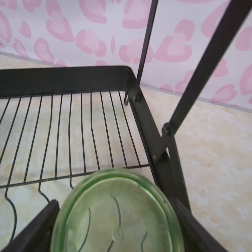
Would the hand remain short of the dish rack seen at (42, 81) following a 23 cm forward move along its axis? Answer yes or no.
no
Looking at the image, is the dish rack seen at (42, 81) situated on the gripper's left or right?
left
